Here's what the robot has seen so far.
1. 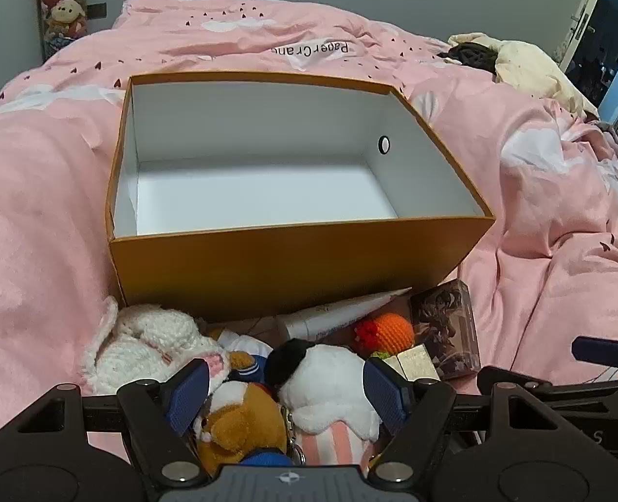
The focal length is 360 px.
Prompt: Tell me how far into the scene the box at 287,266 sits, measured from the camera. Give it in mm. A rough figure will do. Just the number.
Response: 244

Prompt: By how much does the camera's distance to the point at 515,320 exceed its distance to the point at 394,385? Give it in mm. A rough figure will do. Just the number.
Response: 211

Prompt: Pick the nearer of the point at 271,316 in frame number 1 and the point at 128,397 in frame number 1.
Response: point at 128,397 in frame number 1

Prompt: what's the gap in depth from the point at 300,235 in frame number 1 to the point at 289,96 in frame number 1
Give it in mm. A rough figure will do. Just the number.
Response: 143

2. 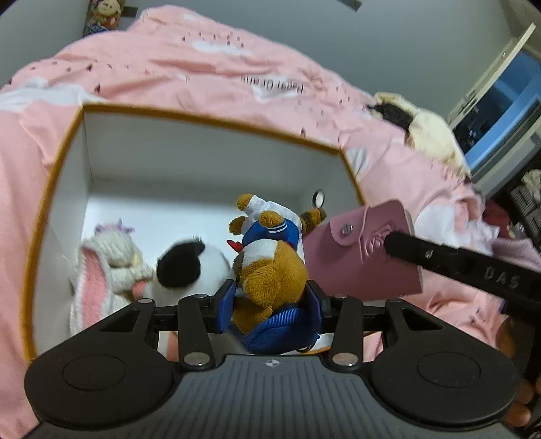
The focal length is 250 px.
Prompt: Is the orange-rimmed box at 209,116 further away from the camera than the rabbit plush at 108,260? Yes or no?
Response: yes

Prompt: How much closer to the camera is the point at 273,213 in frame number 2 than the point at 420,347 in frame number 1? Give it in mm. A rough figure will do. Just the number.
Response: 101

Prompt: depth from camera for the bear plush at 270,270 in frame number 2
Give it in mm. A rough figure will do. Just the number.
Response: 132

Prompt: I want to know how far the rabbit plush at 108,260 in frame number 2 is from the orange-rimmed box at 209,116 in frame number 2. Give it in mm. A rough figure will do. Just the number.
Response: 153

